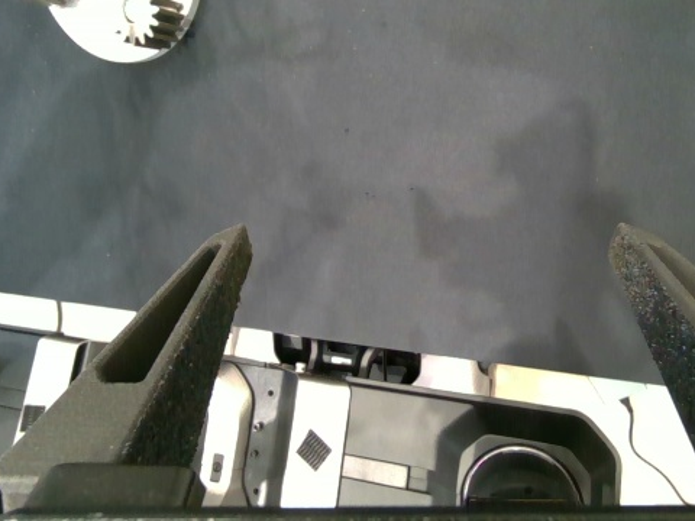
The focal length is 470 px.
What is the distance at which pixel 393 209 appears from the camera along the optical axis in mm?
321

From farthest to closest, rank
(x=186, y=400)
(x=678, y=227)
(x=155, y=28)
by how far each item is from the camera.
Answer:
(x=155, y=28), (x=678, y=227), (x=186, y=400)

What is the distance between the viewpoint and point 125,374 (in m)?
0.09

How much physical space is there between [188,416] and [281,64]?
0.28m

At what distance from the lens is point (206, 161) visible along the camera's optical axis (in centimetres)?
36.2

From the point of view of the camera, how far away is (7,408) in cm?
53.3

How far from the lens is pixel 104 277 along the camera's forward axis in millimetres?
430

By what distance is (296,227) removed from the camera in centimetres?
35.1

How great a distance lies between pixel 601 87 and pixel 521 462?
27.3cm

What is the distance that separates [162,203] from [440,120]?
0.23 m

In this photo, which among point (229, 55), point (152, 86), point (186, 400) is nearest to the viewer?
point (186, 400)

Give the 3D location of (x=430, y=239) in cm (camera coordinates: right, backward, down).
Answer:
(5.7, -31.7, -1.4)

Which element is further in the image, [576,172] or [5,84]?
[5,84]

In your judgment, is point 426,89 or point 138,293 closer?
point 426,89

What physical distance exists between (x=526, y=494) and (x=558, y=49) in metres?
0.31

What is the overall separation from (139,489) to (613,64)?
294 mm

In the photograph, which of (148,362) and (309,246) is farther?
(309,246)

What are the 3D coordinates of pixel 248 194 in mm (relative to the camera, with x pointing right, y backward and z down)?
(-73, -357, -49)

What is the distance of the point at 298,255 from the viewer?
14.03 inches

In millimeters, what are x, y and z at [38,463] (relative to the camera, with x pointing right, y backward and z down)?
(-42, -67, 28)

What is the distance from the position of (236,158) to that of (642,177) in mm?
270

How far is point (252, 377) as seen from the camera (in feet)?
1.58

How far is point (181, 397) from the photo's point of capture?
0.09 m
